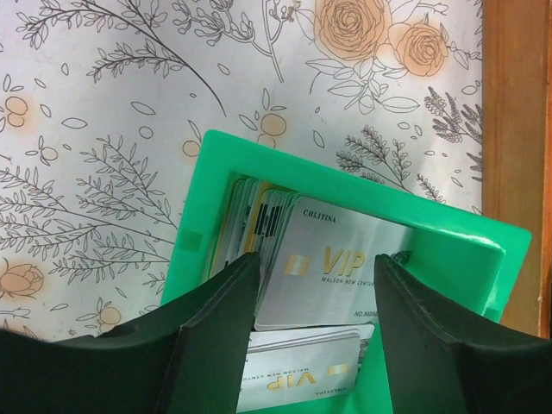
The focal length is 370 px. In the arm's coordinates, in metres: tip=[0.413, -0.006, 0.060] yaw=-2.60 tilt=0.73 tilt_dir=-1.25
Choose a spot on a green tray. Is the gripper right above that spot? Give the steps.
Green tray: pixel (472, 236)
Where the gripper would land: (315, 255)
Gap right in the image ~ 0.050 m
Gap up in the image ~ 0.013 m
Image right, in the arm's axes = (cos(yaw), sin(yaw)) = (cos(-2.60), sin(-2.60)) = (-0.857, -0.516)
Image up, in the arm's axes = (-sin(yaw), cos(yaw)) = (0.516, -0.857)
Move = gap right * image right + gap up * image up = 0.050 * (-0.857, -0.516) + 0.013 * (0.516, -0.857) = (-0.036, -0.037) m
New position = tip + move = (0.413, -0.006) + (-0.036, -0.037) = (0.377, -0.043) m
Length of the move = sqrt((-0.036)**2 + (-0.037)**2) = 0.052 m
Lined up (within 0.02 m)? 0.052 >= 0.02, so no
